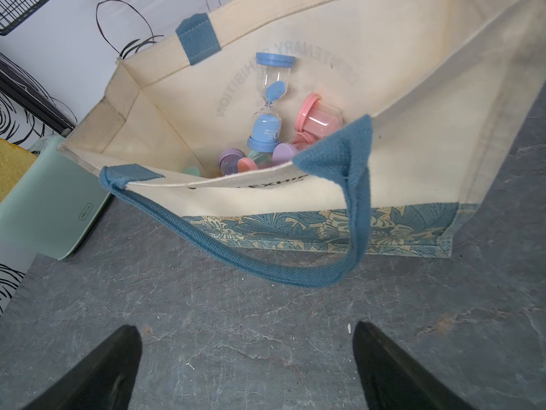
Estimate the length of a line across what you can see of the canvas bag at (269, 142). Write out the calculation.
Physical span: about 32.7 cm
Edge pixels: (64, 142), (511, 142)
Apparent span = 511 - 64 = 447 px
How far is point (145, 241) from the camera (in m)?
0.456
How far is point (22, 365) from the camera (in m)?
0.435
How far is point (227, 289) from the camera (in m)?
0.331
